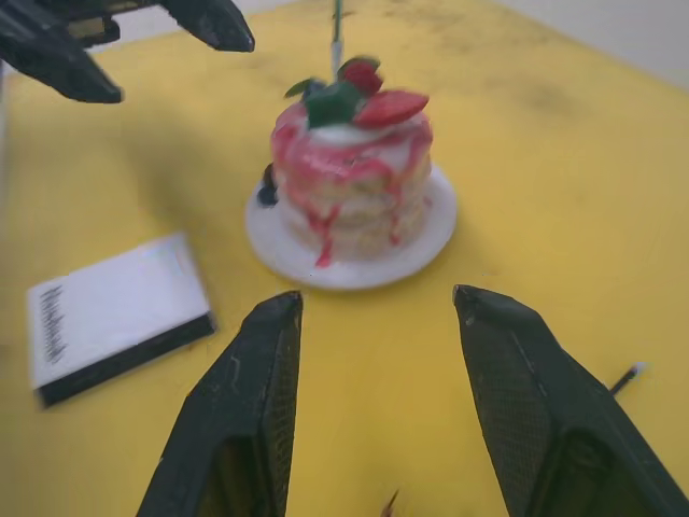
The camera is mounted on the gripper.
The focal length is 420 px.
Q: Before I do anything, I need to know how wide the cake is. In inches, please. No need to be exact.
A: 3 inches.
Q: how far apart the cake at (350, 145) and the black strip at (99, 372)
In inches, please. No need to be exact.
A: 6 inches.
